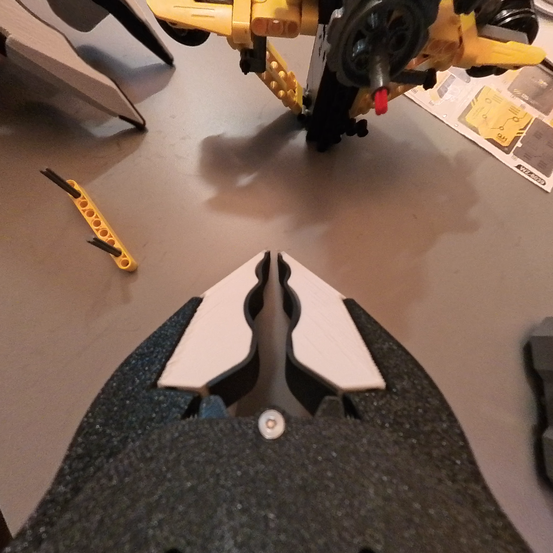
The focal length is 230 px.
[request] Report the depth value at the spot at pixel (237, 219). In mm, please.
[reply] approx. 160 millimeters
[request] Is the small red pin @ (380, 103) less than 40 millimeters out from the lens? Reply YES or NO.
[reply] NO
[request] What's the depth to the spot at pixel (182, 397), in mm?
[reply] approx. 61 millimeters
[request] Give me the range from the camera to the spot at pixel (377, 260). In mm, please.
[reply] approx. 162 millimeters
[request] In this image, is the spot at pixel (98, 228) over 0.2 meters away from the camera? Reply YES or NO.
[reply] NO
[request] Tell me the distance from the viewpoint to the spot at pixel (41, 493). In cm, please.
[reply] approx. 11.6 centimeters
